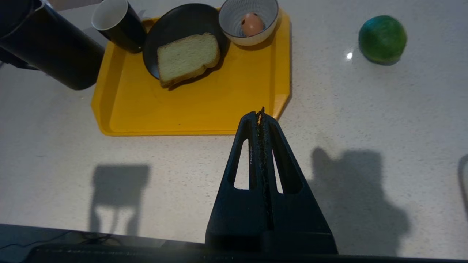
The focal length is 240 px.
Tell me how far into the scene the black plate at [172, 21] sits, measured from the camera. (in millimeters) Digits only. 546
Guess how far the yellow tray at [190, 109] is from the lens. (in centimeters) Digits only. 48.4
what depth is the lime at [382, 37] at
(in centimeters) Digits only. 37.5
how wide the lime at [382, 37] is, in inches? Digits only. 2.9
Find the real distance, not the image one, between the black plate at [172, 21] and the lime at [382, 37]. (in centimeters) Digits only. 43.4
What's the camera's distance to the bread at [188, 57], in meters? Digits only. 0.484
